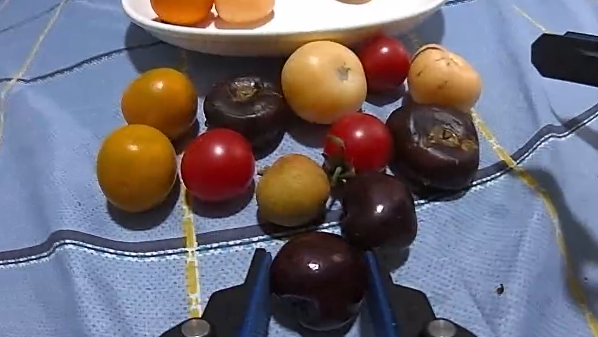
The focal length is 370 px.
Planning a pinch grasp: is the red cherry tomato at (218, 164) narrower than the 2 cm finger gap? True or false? False.
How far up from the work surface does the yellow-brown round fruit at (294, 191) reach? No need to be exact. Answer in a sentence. The yellow-brown round fruit at (294, 191) stands 2 cm high.
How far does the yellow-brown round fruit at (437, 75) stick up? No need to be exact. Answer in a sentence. The yellow-brown round fruit at (437, 75) stands 3 cm high.
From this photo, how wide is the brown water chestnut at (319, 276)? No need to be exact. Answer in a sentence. In reality, the brown water chestnut at (319, 276) is 3 cm wide.
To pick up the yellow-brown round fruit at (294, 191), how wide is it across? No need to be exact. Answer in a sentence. For the yellow-brown round fruit at (294, 191), the width is 3 cm.
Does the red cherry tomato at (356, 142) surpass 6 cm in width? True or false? False.
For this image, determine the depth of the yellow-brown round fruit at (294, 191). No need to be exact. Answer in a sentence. Relative to the camera, the yellow-brown round fruit at (294, 191) sits at a depth of 14 cm.
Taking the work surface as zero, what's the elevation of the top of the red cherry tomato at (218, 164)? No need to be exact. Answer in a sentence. Measured up from the work surface, the highest point of the red cherry tomato at (218, 164) is at 2 cm.
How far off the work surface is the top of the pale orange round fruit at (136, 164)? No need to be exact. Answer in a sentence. The top of the pale orange round fruit at (136, 164) is 3 cm above the work surface.
